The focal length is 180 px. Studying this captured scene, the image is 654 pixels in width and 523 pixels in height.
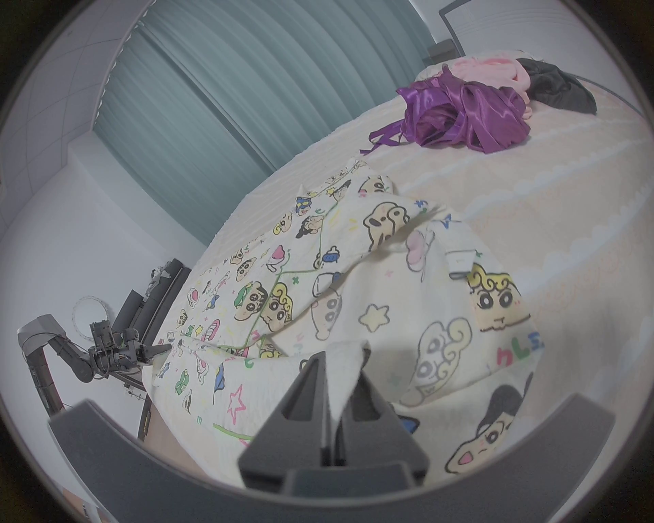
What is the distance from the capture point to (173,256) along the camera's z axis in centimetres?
183.8

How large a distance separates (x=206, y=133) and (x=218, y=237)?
1.213m

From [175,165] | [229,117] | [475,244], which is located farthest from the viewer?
[175,165]

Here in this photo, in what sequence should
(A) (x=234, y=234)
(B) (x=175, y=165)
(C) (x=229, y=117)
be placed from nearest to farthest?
(A) (x=234, y=234) → (C) (x=229, y=117) → (B) (x=175, y=165)

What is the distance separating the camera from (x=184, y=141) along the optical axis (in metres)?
1.204

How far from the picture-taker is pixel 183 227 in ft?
6.582

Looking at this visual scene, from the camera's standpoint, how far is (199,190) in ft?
5.280

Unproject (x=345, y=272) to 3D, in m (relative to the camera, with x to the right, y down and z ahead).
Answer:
(0.016, 0.009, 0.148)

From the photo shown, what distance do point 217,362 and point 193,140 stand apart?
6.599 ft

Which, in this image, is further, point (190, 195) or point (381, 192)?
point (190, 195)

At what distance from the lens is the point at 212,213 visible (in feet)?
6.048

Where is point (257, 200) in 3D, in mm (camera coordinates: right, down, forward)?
(-330, -290, 782)

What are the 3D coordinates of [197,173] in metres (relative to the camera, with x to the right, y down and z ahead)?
(-1.359, -0.919, 1.470)

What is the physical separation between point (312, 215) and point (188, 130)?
1.927m

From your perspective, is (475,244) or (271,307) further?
(271,307)

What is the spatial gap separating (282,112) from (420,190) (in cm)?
150.9

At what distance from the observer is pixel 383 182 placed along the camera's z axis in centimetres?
18.4

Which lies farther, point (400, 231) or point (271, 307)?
point (271, 307)

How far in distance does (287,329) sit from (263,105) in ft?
5.385

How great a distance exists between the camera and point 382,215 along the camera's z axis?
14.2cm

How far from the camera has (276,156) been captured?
1.376 metres

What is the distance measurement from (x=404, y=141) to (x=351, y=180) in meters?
0.144

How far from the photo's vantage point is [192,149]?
1.283 meters
